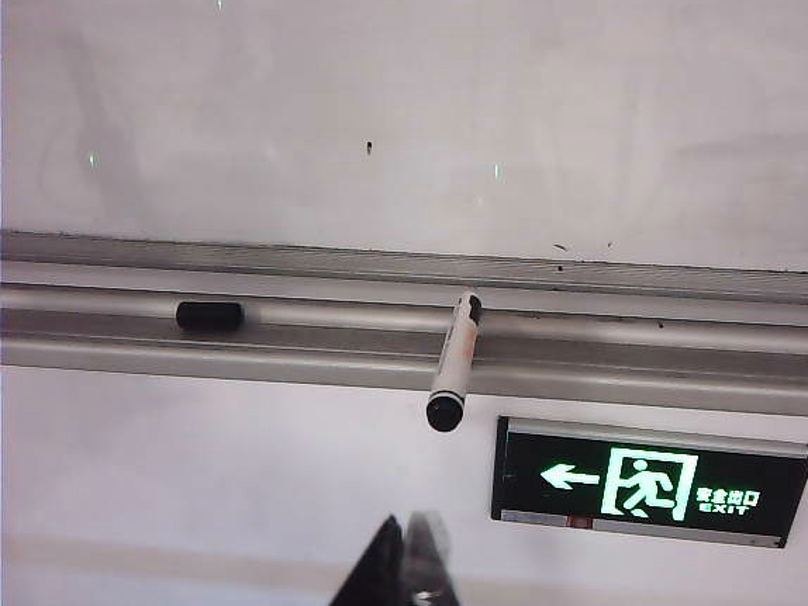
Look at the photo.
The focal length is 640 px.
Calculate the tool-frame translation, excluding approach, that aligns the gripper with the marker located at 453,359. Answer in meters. right by 0.003m, down by 0.099m
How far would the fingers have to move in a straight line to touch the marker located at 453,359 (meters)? 0.193m
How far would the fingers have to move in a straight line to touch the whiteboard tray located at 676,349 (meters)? 0.281m
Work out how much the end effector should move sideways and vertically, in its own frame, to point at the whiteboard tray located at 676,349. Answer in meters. right by 0.122m, down by 0.130m
